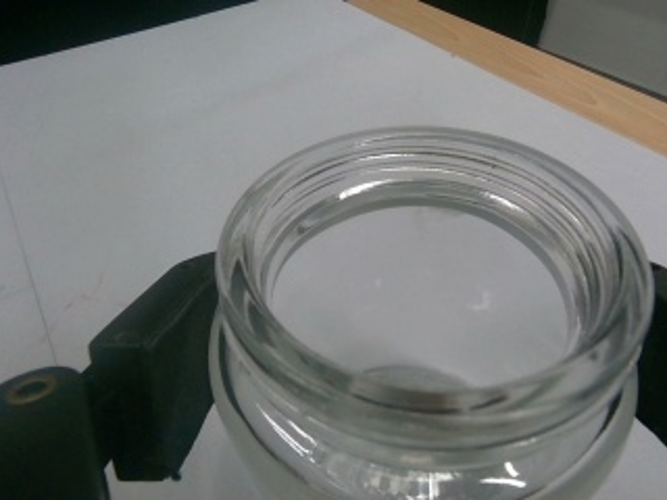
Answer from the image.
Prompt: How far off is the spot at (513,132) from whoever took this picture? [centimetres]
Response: ~26.6 centimetres

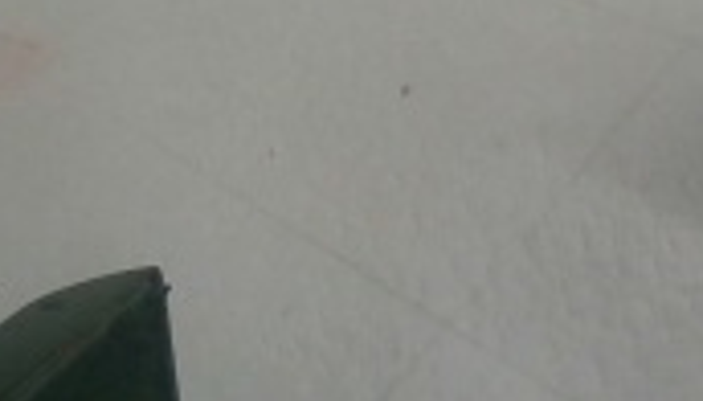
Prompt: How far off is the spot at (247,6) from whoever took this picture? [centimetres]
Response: ~25.4 centimetres

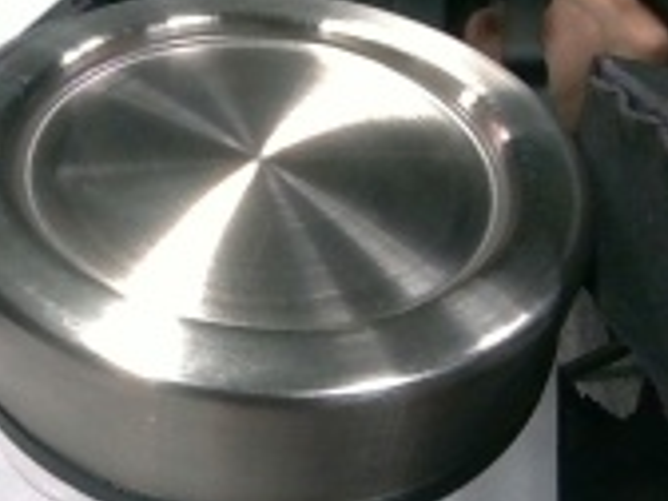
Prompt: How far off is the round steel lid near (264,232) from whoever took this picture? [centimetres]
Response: ~9.8 centimetres

